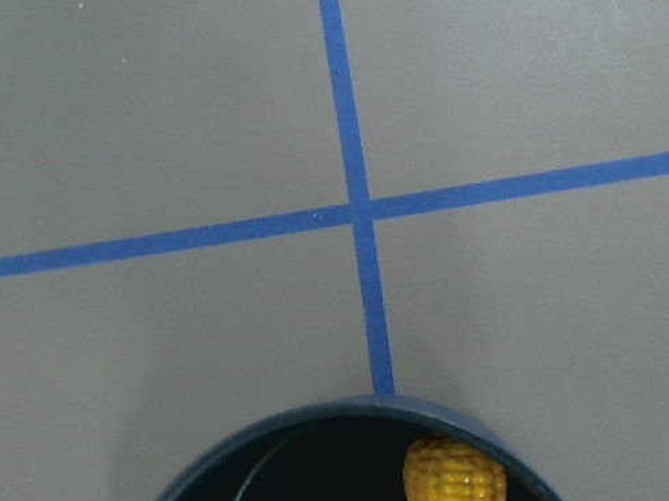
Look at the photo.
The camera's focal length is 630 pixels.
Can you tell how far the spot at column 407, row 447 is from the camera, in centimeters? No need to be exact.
27 centimeters.
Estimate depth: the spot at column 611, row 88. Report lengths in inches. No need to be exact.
11 inches.
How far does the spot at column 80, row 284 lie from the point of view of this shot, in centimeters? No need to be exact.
32 centimeters.
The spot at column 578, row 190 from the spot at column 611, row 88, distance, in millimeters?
51 millimeters.
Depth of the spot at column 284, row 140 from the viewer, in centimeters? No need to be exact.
31 centimeters.
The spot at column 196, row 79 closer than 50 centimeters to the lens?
Yep.
